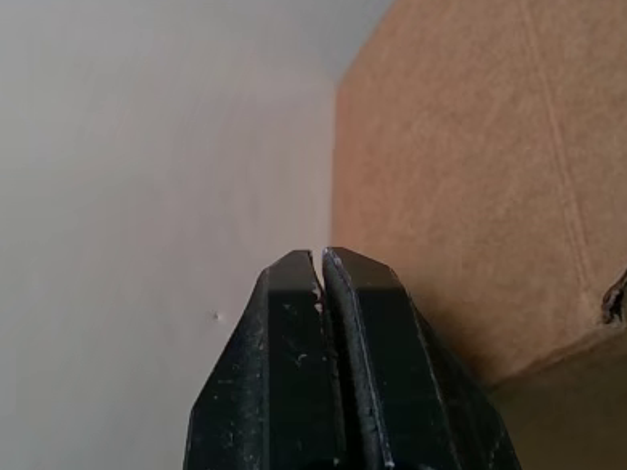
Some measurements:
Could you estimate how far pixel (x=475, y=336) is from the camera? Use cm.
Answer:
approximately 8 centimeters
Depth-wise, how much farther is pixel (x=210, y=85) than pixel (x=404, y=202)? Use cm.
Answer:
approximately 3 centimeters
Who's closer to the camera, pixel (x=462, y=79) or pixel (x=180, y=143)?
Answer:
pixel (x=462, y=79)
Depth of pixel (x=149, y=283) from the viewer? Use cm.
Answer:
approximately 10 centimeters
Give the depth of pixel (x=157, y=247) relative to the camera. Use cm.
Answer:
approximately 11 centimeters
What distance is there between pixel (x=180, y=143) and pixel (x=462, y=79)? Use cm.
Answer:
approximately 5 centimeters
